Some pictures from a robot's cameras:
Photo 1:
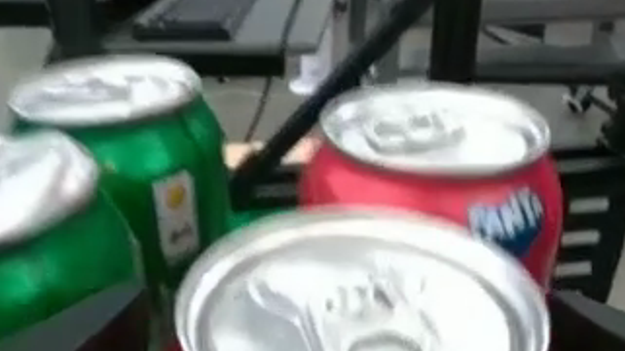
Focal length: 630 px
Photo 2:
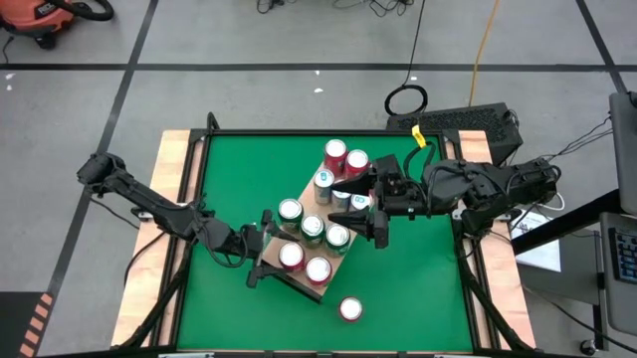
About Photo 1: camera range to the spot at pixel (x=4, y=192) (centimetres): 12.1
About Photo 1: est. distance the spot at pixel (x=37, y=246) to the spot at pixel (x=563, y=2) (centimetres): 248.1
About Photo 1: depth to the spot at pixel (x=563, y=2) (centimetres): 232.2
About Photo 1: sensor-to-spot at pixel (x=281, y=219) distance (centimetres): 11.0
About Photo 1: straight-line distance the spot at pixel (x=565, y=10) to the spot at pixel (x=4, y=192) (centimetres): 248.3
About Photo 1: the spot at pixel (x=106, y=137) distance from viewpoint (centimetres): 16.2
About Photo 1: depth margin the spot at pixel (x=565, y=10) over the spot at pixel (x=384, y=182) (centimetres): 219.8
